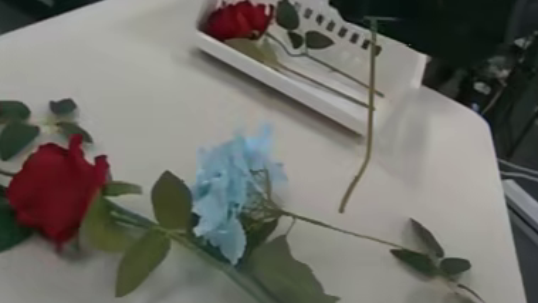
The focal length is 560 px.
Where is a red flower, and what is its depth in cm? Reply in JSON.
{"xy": [58, 185], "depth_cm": 42.5}
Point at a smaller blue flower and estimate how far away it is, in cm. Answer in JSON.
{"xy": [236, 182], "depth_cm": 50.7}
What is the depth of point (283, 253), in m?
0.552
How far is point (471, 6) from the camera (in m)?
0.298
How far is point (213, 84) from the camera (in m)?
0.807
